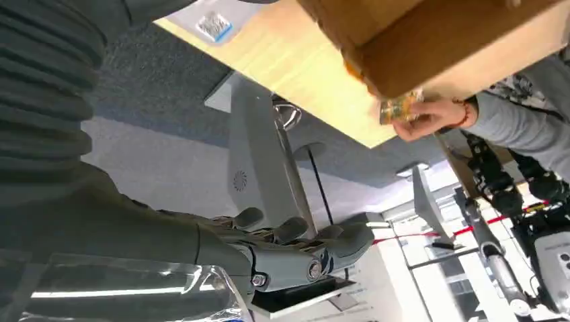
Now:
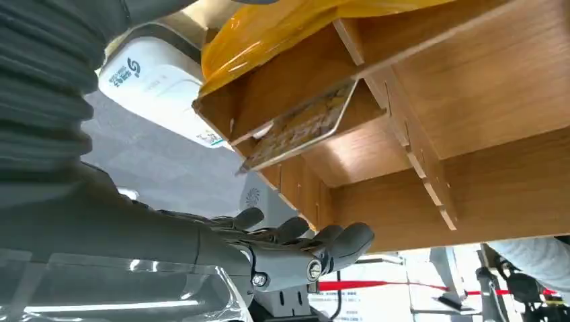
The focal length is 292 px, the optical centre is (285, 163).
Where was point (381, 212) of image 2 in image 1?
[423, 40]
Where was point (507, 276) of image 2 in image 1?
[491, 199]
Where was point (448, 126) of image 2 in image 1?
out of view
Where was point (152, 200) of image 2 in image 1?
hidden
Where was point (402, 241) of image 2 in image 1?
[457, 53]
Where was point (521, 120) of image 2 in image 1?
out of view
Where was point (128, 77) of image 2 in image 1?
out of view
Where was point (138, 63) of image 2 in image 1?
out of view
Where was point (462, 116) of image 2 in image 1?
out of view
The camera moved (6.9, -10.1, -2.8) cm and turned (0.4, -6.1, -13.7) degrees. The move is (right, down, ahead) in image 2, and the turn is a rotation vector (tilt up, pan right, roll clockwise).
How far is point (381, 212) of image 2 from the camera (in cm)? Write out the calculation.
Same point in image 1: (423, 40)
Lens distortion: small
With the camera's turn undone = (423, 40) rotated by (-0.4, 6.1, 13.7) degrees = (490, 77)
Shift in y = 77 - 212 = -135 px
Pixels from centre = 77 - 163 = -86 px
Depth = (focal length * move down - pixels from centre * move ahead) / shift = (292 * (-10.1) - (-86) * (-2.8)) / (-135) = (-2949.2 - 240.8) / (-135) = -3190 / (-135) = 23.6 cm
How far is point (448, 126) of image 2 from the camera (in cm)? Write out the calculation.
Same point in image 1: out of view, so can't triangulate
Depth: about 19.6 cm
